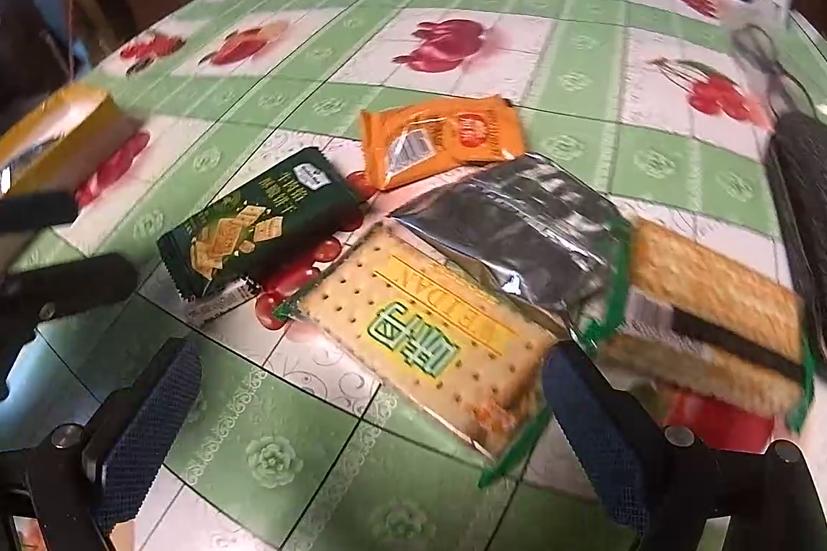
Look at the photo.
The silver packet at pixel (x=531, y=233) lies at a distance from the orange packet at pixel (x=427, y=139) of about 8.0 cm.
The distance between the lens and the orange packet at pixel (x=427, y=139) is 21.8 cm.
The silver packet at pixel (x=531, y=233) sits 15.9 cm from the camera.
